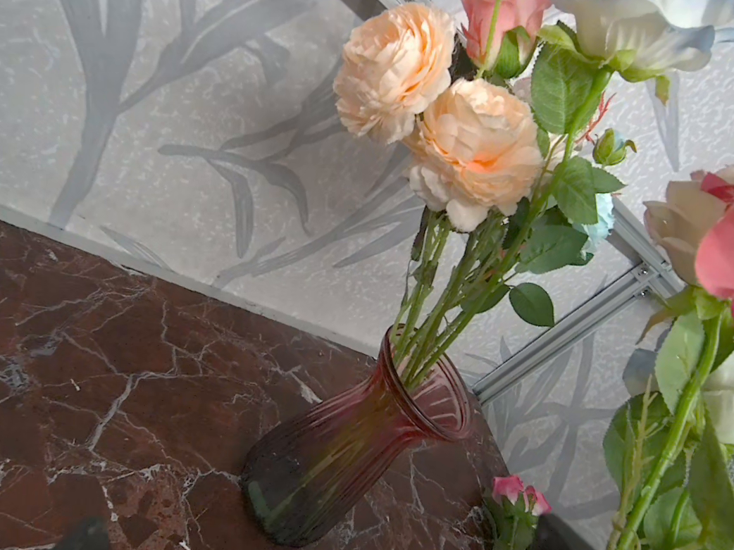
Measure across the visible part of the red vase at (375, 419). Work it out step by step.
True size ≈ 22.7 cm
Edge pixels: (247, 508), (454, 366)
Size in the image = √((454 − 247)² + (508 − 366)²) = 251 px
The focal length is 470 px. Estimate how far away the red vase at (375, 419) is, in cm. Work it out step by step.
Distance = focal length × true size / size in the image = 470 × 22.7 / 251 = 42.5 cm
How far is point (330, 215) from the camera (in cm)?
61.7
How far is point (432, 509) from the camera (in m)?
0.63
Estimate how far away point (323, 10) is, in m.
0.45
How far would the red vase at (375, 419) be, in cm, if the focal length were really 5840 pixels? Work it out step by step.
Distance = focal length × true size / size in the image = 5840 × 22.7 / 251 = 528.2 cm
